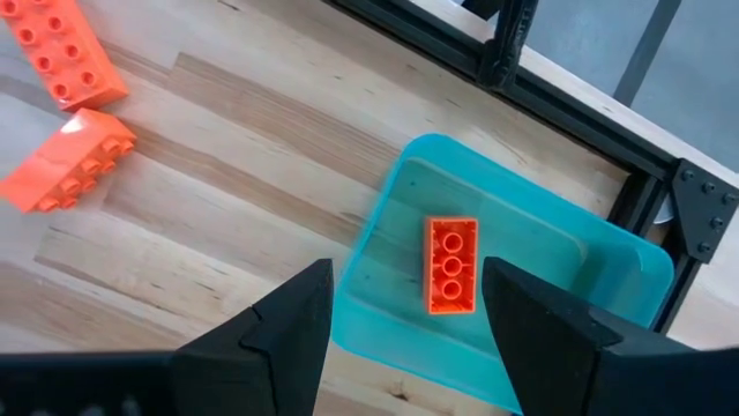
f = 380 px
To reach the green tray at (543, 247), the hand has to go right.
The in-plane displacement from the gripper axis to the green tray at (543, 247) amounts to 11.7 cm to the right and 7.3 cm down.
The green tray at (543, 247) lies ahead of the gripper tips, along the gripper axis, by 16.2 cm.
